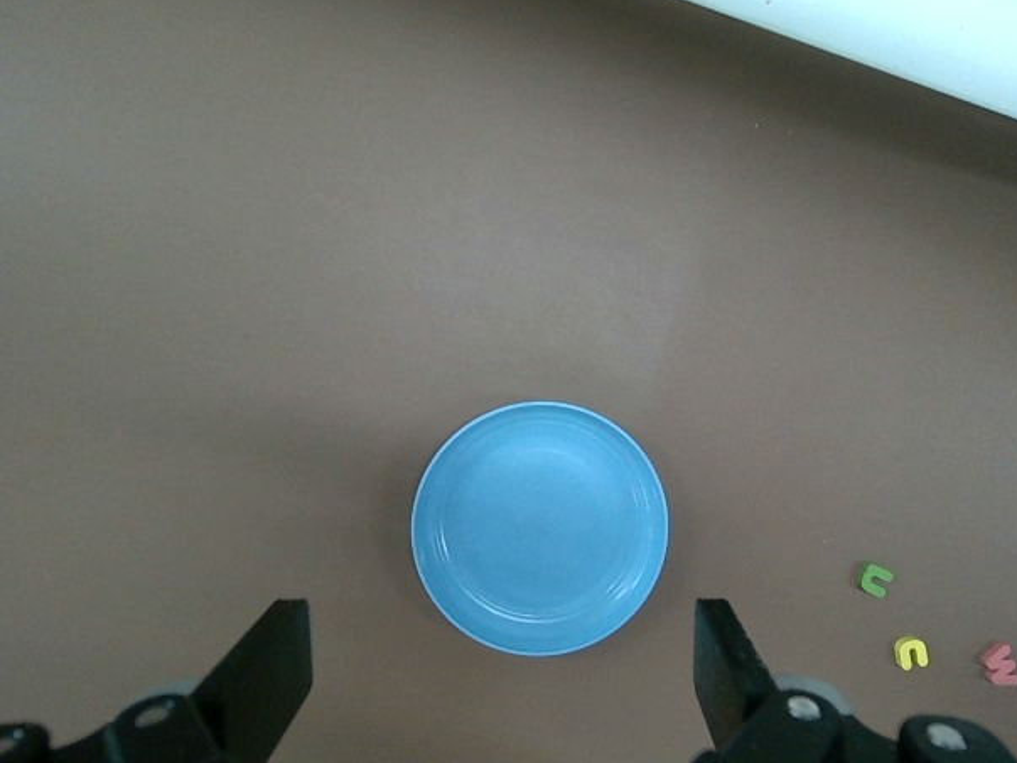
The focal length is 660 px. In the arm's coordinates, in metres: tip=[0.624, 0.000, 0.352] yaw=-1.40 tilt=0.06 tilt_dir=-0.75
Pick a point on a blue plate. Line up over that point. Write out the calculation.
Blue plate: pixel (540, 529)
Where the gripper would land: (509, 424)
Offset right in the image ≈ 0.023 m
Offset up in the image ≈ -0.086 m
Image right, in the arm's axes = (cos(yaw), sin(yaw)) = (cos(-1.40), sin(-1.40)) = (0.170, -0.985)
Image up, in the arm's axes = (-sin(yaw), cos(yaw)) = (0.985, 0.170)
Move = offset right × image right + offset up × image up = 0.023 × (0.170, -0.985) + (-0.086) × (0.985, 0.170) = (-0.081, -0.037) m
Target = tip + move = (0.624, 0.000) + (-0.081, -0.037) = (0.543, -0.037) m
Distance to move = √((-0.081)² + (-0.037)²) = 0.089 m
Lined up to begin with (within 0.02 m)? 0.089 ≥ 0.02, so no
